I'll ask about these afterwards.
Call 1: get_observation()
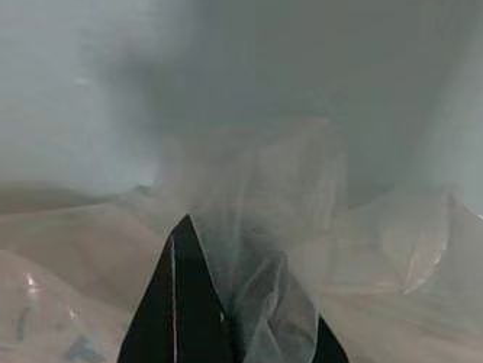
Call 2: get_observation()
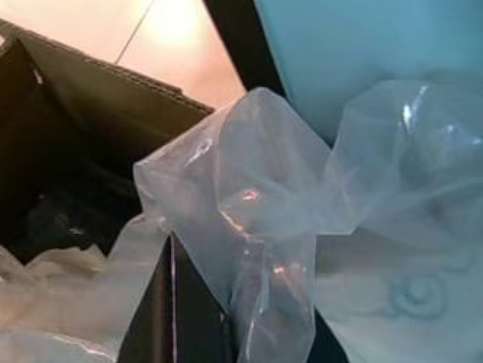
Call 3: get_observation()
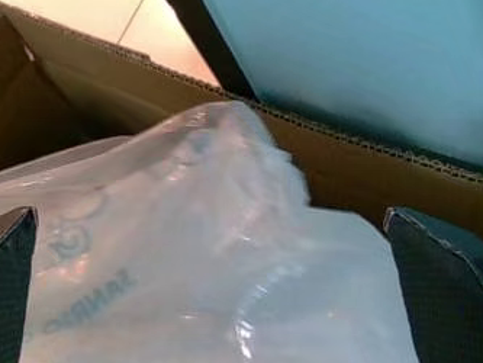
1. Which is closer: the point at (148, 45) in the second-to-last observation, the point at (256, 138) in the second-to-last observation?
the point at (256, 138) in the second-to-last observation
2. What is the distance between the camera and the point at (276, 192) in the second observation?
108 mm
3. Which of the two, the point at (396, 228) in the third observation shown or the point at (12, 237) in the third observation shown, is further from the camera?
the point at (396, 228) in the third observation shown
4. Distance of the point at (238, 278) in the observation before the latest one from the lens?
90 mm
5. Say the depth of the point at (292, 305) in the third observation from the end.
80 mm
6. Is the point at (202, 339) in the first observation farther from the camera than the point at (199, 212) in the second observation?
no
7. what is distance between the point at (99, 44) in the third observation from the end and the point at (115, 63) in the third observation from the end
6 mm
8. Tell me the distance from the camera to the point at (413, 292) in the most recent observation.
107 mm
